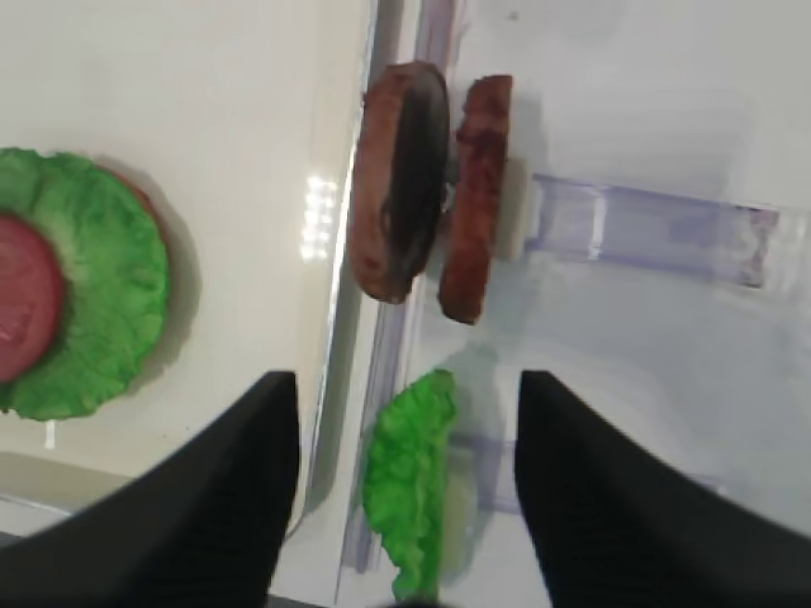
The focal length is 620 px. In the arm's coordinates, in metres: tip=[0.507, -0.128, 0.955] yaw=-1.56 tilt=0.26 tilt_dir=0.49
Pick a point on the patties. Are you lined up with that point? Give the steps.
Patties: pixel (428, 193)
Spot straight below the gripper: (438, 319)
Error right in the picture ~ -0.008 m
Error up in the picture ~ 0.043 m
Picture right, in the arm's axes = (cos(yaw), sin(yaw)) = (cos(-1.56), sin(-1.56)) = (0.011, -1.000)
Picture up, in the arm's axes = (-sin(yaw), cos(yaw)) = (1.000, 0.011)
Move = error right * picture right + error up * picture up = -0.008 * (0.011, -1.000) + 0.043 * (1.000, 0.011) = (0.043, 0.008) m
Goal = tip + move = (0.507, -0.128) + (0.043, 0.008) = (0.550, -0.120) m
Length of the move = sqrt(0.043**2 + 0.008**2) = 0.044 m
Lined up (within 0.02 m)? 0.044 >= 0.02, so no
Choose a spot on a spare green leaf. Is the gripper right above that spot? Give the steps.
Spare green leaf: pixel (413, 479)
Spot straight below the gripper: (438, 319)
Error right in the picture ~ -0.013 m
Error up in the picture ~ -0.086 m
Picture right, in the arm's axes = (cos(yaw), sin(yaw)) = (cos(-1.56), sin(-1.56)) = (0.011, -1.000)
Picture up, in the arm's axes = (-sin(yaw), cos(yaw)) = (1.000, 0.011)
Move = error right * picture right + error up * picture up = -0.013 * (0.011, -1.000) + (-0.086) * (1.000, 0.011) = (-0.086, 0.012) m
Goal = tip + move = (0.507, -0.128) + (-0.086, 0.012) = (0.421, -0.116) m
Length of the move = sqrt((-0.086)**2 + 0.012**2) = 0.087 m
Lined up (within 0.02 m)? 0.087 >= 0.02, so no
